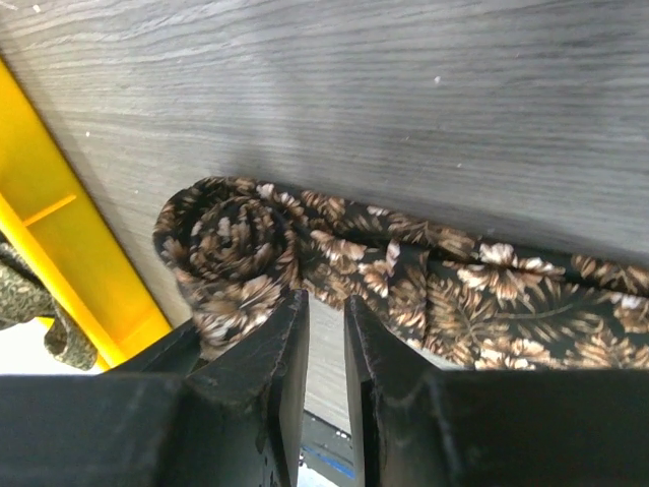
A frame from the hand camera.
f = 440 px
### What's the range from the camera to the roll at <234, 243>, in m?
0.175 m

### i need the depth for pixel <395, 209>
(Unit: m)
0.154 m

### Report the depth difference of pixel <504, 266> with respect to pixel <591, 55>. (Unit: m)
0.039 m

